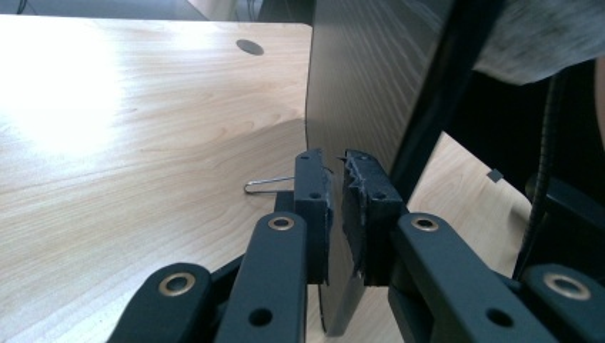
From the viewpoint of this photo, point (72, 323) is 7.3 inches away.
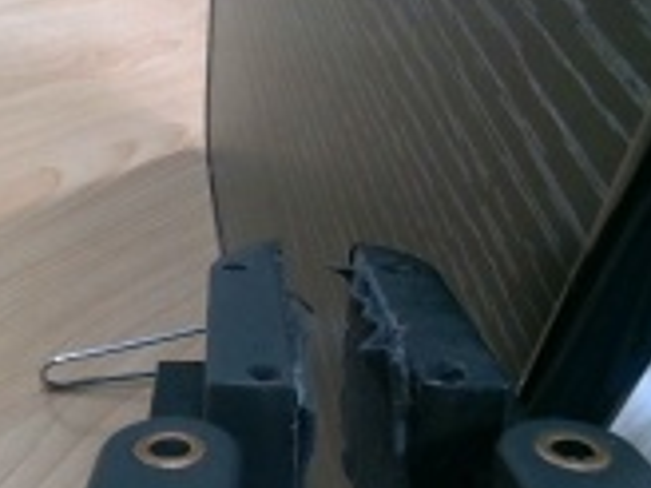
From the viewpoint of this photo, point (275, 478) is 3.1 inches away.
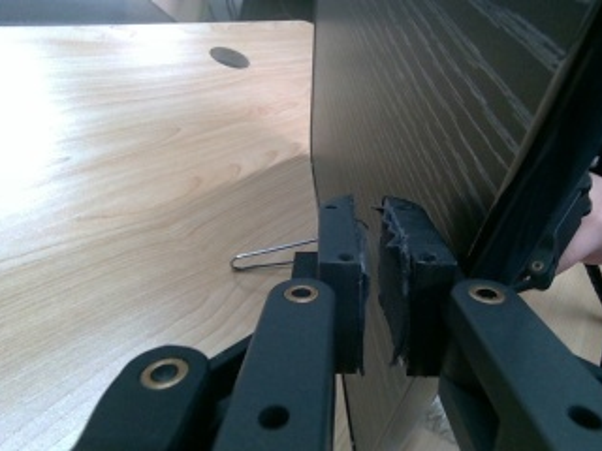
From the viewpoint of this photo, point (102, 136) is 13.3 inches away.
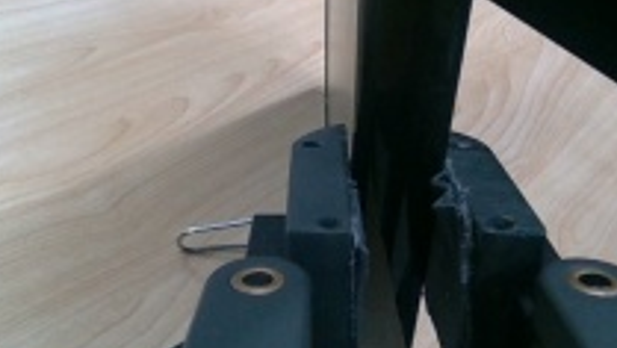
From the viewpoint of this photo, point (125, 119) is 13.8 inches away.
